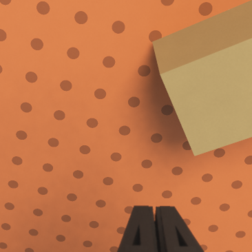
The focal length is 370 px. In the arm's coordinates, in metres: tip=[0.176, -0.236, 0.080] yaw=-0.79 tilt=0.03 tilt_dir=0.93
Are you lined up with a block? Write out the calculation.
Block: at (244, 69)
Going straight down, the gripper lands at: (138, 72)
Error right in the picture ≈ 0.040 m
Error up in the picture ≈ 0.019 m
Picture right, in the arm's axes = (cos(yaw), sin(yaw)) = (cos(-0.79), sin(-0.79)) = (0.704, -0.710)
Picture up, in the arm's axes = (-sin(yaw), cos(yaw)) = (0.710, 0.704)
Move = error right * picture right + error up * picture up = 0.040 * (0.704, -0.710) + 0.019 * (0.710, 0.704) = (0.042, -0.015) m
Goal = tip + move = (0.176, -0.236) + (0.042, -0.015) = (0.218, -0.251) m
Distance to move = sqrt(0.042^2 + (-0.015)^2) = 0.045 m
Lined up (within 0.02 m)? 0.045 >= 0.02, so no
